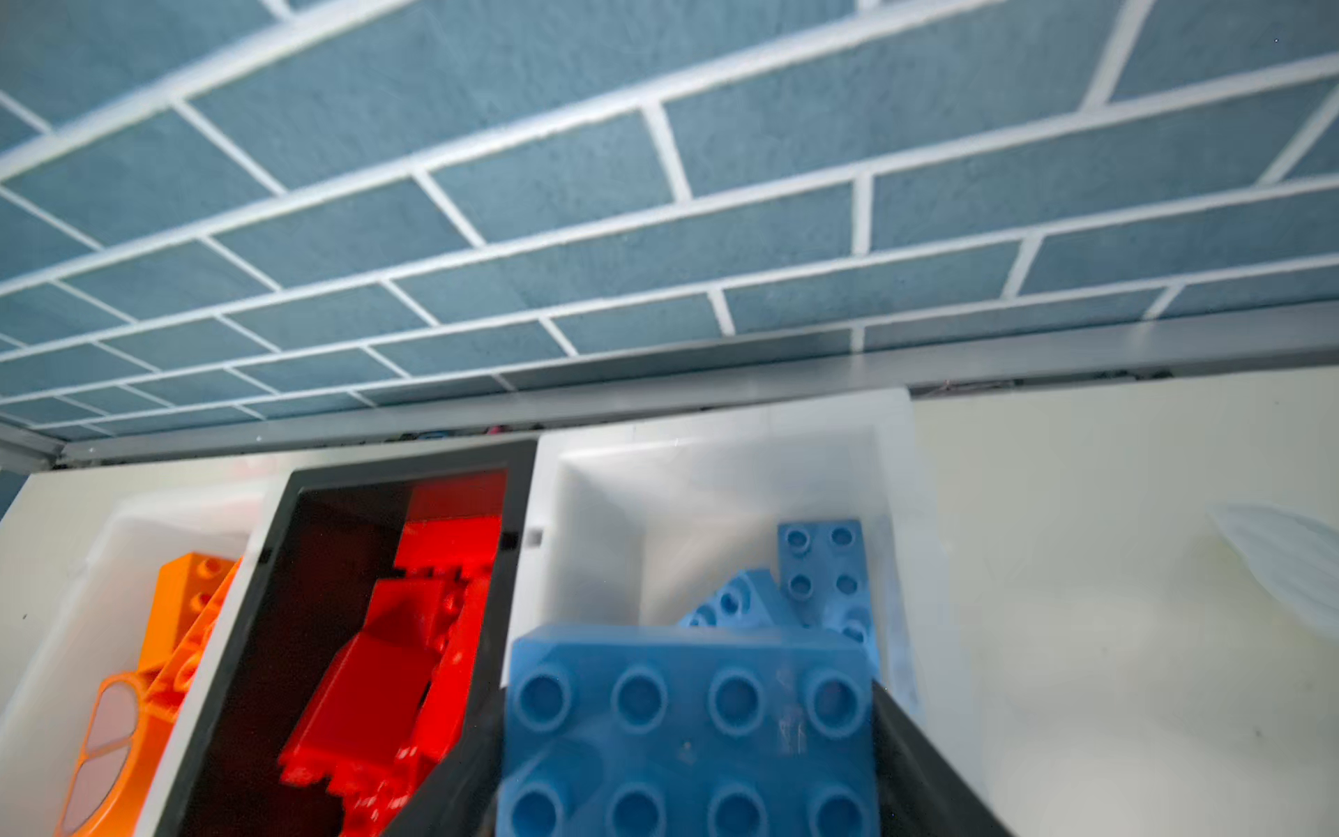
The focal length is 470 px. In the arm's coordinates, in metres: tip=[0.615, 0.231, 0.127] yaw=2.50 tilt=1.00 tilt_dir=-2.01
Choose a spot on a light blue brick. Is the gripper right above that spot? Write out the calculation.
Light blue brick: pixel (689, 725)
Going straight down, the gripper lands at: (679, 702)
Offset right in the image ~ 0.010 m
Offset up in the image ~ -0.004 m
Image right, in the arm's axes = (cos(yaw), sin(yaw)) = (cos(2.50), sin(2.50)) = (-0.801, 0.598)
Image up, in the arm's axes = (-sin(yaw), cos(yaw)) = (-0.598, -0.801)
Move = offset right * image right + offset up * image up = 0.010 * (-0.801, 0.598) + (-0.004) * (-0.598, -0.801) = (-0.006, 0.009) m
Goal = tip + move = (0.615, 0.231) + (-0.006, 0.009) = (0.609, 0.240) m
Length of the move = sqrt((-0.006)**2 + 0.009**2) = 0.011 m
Lined up (within 0.02 m)? 0.011 < 0.02, so yes
